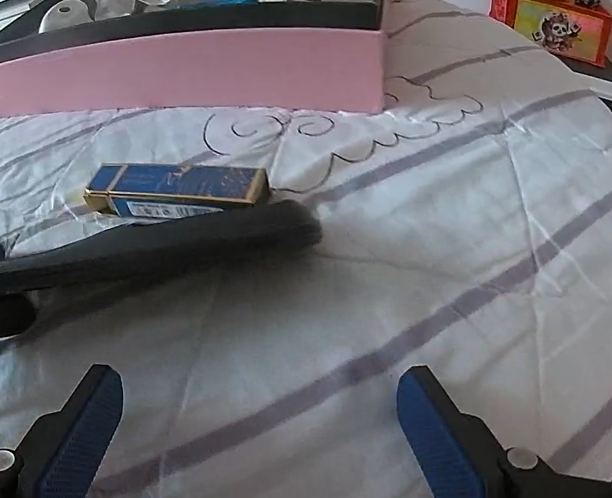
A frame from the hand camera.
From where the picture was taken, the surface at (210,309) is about 13.9 centimeters away.
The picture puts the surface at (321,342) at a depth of 12.8 centimeters.
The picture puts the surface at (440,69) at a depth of 23.7 centimeters.
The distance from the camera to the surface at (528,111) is 20.6 centimeters.
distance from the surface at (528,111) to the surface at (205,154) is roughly 17.1 centimeters
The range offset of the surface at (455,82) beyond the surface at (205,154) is 3.1 centimeters.
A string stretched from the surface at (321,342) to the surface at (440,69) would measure 18.8 centimeters.
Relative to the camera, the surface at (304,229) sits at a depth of 13.7 centimeters.
